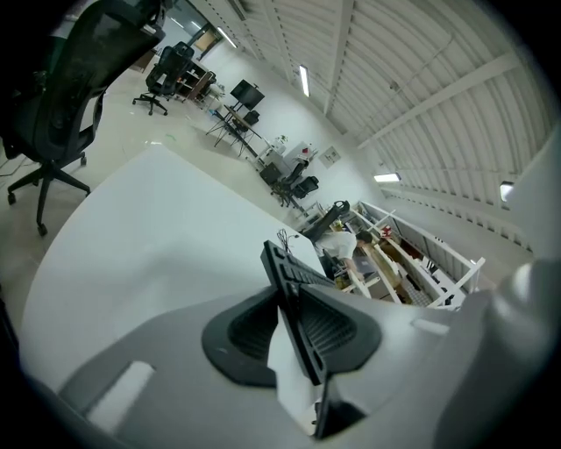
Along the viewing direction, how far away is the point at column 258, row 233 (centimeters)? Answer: Its depth is about 40.3 cm.
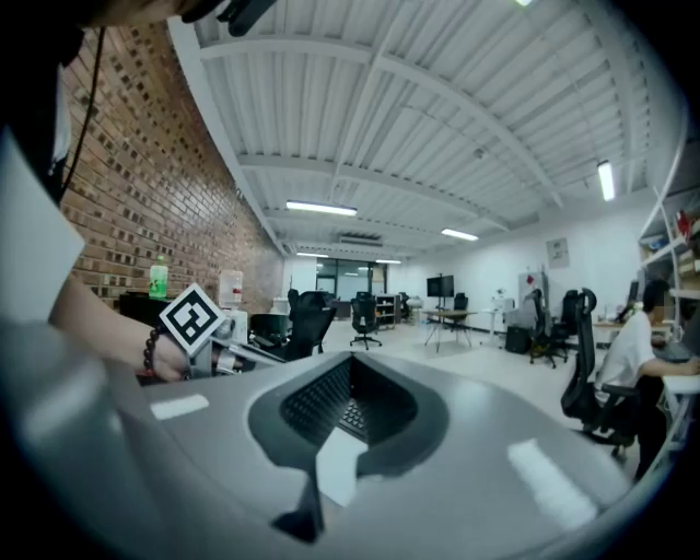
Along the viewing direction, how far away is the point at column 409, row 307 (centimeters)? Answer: Its depth is about 550.3 cm.
